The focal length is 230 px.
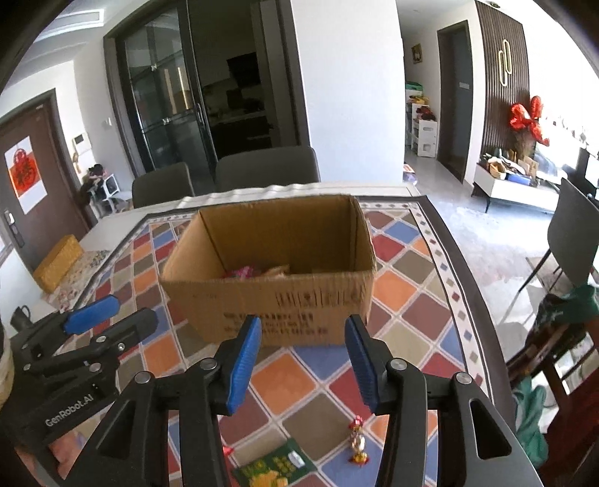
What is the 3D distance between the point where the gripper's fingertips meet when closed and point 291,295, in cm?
8.7

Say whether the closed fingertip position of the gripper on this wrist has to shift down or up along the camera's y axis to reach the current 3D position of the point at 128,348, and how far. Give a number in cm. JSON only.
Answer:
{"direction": "down", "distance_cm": 1.9}

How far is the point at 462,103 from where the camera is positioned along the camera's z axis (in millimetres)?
1925

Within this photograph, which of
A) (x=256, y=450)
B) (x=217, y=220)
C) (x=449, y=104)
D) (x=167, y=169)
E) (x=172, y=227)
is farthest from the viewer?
(x=449, y=104)

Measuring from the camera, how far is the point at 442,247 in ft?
1.376

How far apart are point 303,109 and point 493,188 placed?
1827 millimetres

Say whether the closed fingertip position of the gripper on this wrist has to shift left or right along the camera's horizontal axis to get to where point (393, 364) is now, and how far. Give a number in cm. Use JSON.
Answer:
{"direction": "right", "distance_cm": 3.2}

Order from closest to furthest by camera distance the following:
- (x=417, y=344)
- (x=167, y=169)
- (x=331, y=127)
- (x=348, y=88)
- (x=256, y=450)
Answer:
(x=256, y=450)
(x=417, y=344)
(x=167, y=169)
(x=348, y=88)
(x=331, y=127)

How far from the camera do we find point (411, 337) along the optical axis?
0.290 m

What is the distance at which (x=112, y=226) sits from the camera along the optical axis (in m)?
0.753

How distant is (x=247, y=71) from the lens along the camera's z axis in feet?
8.367

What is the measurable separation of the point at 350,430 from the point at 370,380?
0.692 ft

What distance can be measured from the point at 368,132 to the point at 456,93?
7.635 ft

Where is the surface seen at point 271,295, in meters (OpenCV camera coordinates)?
(-0.030, 0.035, 0.218)

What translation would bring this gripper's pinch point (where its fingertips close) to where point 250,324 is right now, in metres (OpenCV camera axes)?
(-0.026, -0.005, -0.023)

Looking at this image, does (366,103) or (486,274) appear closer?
(366,103)

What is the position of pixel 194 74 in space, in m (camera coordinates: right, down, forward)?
(-0.750, -1.270, 1.081)

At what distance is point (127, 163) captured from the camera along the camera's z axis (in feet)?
4.834

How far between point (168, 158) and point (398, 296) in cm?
200.3

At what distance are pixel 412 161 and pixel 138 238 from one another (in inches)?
130.20

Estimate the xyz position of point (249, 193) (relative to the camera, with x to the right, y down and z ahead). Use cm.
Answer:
(-16.9, -20.7, 70.8)

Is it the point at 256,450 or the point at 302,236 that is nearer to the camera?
the point at 256,450

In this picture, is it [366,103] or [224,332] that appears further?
[366,103]

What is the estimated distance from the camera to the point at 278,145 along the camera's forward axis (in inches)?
62.42

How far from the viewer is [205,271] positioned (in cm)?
33.4

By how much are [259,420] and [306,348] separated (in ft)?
0.395

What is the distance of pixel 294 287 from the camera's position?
0.208m
